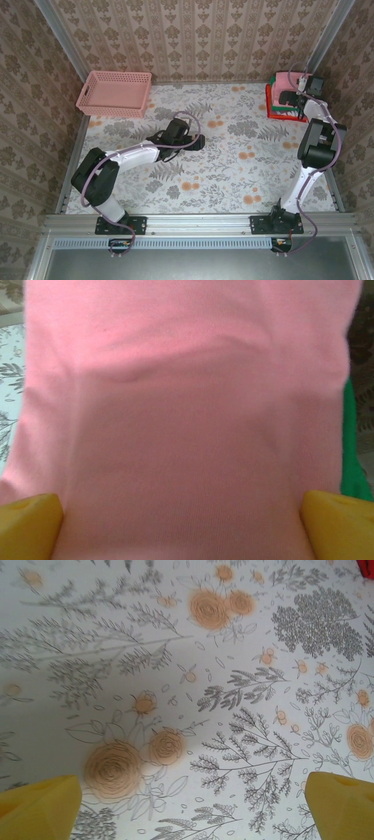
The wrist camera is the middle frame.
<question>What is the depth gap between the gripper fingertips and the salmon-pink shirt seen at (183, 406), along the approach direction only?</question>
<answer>2.8 cm</answer>
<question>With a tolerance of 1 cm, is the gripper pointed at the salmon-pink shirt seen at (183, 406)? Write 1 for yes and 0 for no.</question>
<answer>0</answer>
